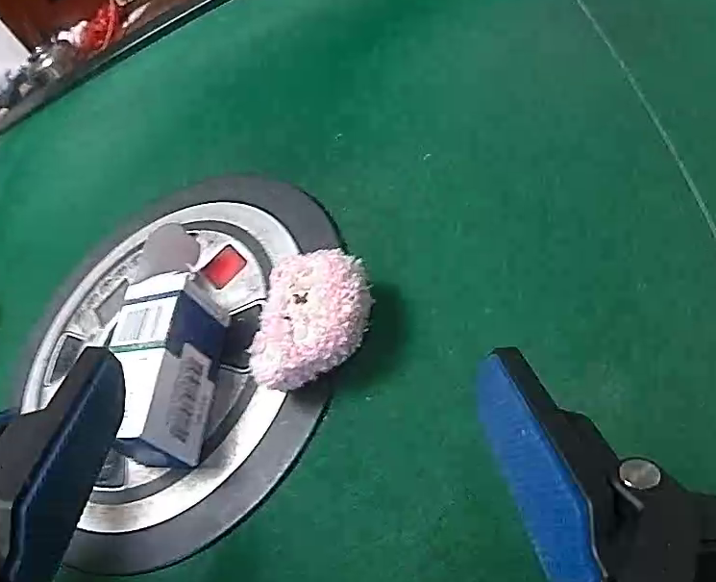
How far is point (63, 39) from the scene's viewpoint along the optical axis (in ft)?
6.430

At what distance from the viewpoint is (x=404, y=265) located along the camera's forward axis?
0.802ft

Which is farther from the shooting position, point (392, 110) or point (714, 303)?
point (392, 110)

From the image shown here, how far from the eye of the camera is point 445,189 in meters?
0.256

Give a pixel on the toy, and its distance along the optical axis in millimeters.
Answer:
(314, 320), 212 millimeters

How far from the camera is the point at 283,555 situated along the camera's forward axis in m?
0.195

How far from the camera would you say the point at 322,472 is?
20.8 centimetres

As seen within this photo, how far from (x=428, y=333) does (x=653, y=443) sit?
0.306 feet

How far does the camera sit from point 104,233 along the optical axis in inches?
14.65

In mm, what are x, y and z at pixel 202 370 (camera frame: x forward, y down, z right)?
(236, 34, -63)

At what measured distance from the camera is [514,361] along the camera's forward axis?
0.112 meters

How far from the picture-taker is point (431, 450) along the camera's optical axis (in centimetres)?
19.5

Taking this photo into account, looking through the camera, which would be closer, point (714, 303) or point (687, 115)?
point (714, 303)

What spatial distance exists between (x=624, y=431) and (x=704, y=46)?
181 mm

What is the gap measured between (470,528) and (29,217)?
0.440 metres

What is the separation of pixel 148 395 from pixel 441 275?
0.122 metres

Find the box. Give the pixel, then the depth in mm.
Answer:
(165,392), 217 mm

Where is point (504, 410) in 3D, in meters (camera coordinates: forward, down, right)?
(0.107, 0.023, 0.027)

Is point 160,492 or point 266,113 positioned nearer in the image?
point 160,492
